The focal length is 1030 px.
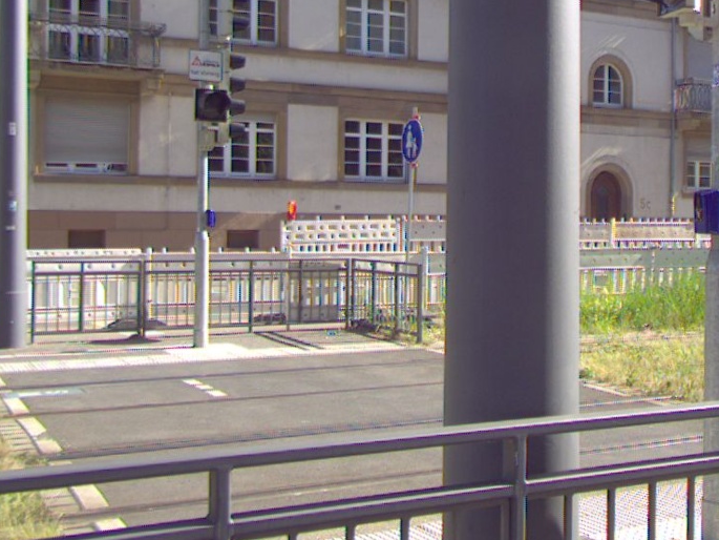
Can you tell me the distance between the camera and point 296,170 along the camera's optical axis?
86.0 feet

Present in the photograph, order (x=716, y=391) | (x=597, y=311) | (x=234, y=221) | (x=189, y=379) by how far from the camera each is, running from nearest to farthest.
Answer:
(x=716, y=391), (x=189, y=379), (x=597, y=311), (x=234, y=221)

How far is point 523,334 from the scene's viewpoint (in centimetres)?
1270

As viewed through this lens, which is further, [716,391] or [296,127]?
[296,127]

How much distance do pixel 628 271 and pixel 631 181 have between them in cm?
1545

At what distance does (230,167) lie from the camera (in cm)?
2578

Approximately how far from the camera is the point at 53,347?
11970 mm

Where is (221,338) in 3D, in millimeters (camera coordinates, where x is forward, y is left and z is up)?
(12552, 1592, -771)

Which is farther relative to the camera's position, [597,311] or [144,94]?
[144,94]

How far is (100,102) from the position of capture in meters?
24.4

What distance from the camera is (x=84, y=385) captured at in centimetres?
928

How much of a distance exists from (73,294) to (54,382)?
3.94 metres

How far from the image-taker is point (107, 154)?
24555mm

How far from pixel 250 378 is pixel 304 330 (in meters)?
3.87

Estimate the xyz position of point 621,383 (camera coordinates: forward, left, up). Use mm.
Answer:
(9299, -2405, -999)

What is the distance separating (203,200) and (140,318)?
10.2 m

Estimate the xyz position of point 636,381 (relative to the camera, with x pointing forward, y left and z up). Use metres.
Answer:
(9.34, -2.54, -0.99)

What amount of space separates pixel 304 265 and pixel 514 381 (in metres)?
5.65

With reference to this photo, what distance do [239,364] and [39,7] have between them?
50.9 feet

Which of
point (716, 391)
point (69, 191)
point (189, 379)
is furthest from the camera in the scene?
point (69, 191)

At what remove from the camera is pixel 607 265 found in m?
16.7

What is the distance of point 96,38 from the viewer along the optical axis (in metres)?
24.3
